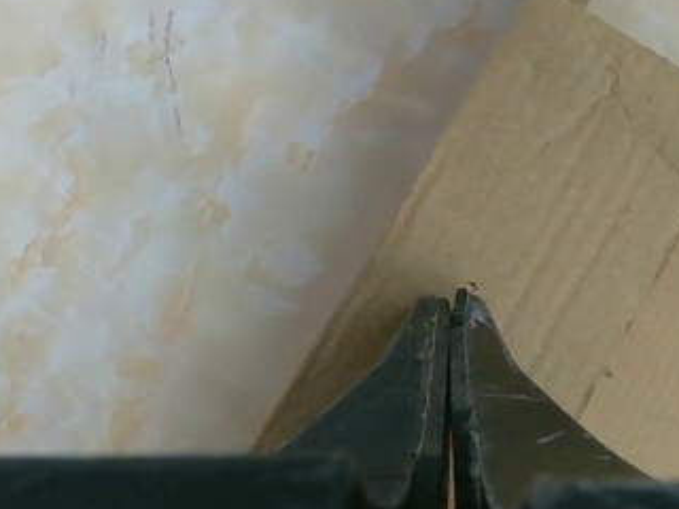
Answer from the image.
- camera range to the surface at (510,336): 5.8 inches.
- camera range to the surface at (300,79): 9.6 inches.
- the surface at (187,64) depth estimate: 9.5 inches.
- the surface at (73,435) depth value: 9.2 inches.
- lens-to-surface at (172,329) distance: 9.3 inches.
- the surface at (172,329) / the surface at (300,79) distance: 3.1 inches.
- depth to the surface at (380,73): 9.6 inches.
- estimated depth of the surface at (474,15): 9.7 inches.
